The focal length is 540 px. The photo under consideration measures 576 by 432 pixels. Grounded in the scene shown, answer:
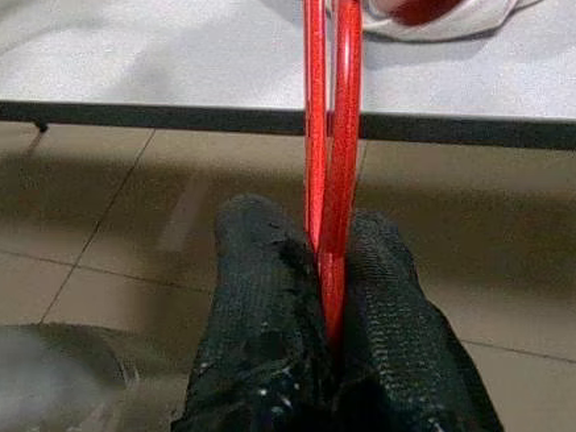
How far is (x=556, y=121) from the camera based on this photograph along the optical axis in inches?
7.63

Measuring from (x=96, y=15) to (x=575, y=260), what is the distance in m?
0.85

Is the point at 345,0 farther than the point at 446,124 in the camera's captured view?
No

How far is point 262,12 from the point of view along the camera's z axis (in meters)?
0.28

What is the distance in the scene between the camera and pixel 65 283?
1.15 metres

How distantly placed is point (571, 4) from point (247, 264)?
0.751 ft

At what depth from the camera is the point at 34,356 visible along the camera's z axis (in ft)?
1.16

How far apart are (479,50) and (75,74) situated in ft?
0.68

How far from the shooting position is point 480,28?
22.8cm

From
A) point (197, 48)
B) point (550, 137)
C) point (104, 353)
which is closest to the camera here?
point (550, 137)

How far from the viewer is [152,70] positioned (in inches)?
10.64

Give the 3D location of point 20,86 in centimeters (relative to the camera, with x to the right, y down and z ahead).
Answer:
(-15.0, -7.3, 29.1)

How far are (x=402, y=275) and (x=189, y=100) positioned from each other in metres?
0.20

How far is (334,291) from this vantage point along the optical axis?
0.07 metres

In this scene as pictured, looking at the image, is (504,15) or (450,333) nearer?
(450,333)

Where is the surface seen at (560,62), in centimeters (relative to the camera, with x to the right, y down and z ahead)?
(10.8, -6.1, 21.1)

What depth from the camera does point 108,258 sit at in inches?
45.99
